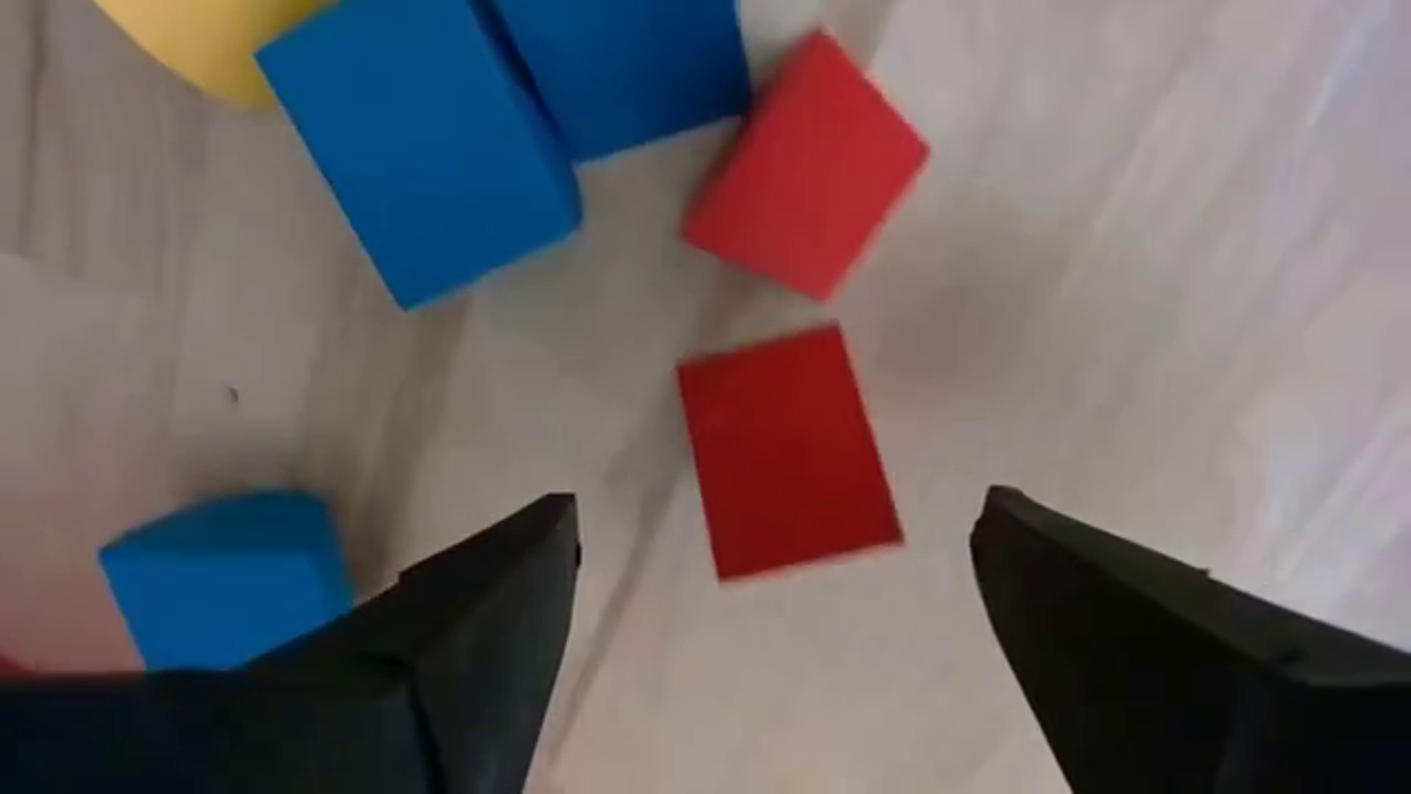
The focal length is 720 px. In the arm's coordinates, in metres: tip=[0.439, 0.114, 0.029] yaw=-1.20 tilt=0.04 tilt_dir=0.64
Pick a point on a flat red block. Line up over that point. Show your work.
Flat red block: at (788, 451)
Where the gripper would land: (769, 497)
Error right in the image ≈ 0.003 m
Error up in the image ≈ 0.006 m
Image right, in the arm's axes = (cos(yaw), sin(yaw)) = (cos(-1.20), sin(-1.20)) = (0.362, -0.932)
Image up, in the arm's axes = (-sin(yaw), cos(yaw)) = (0.932, 0.362)
Move = error right · image right + error up · image up = 0.003 · (0.362, -0.932) + 0.006 · (0.932, 0.362) = (0.007, -0.001) m
Goal = tip + move = (0.439, 0.114) + (0.007, -0.001) = (0.446, 0.113) m
Length of the move = √(0.007² + (-0.001)²) = 0.007 m
Lined up before moving (within 0.02 m)? 0.007 < 0.02, so yes
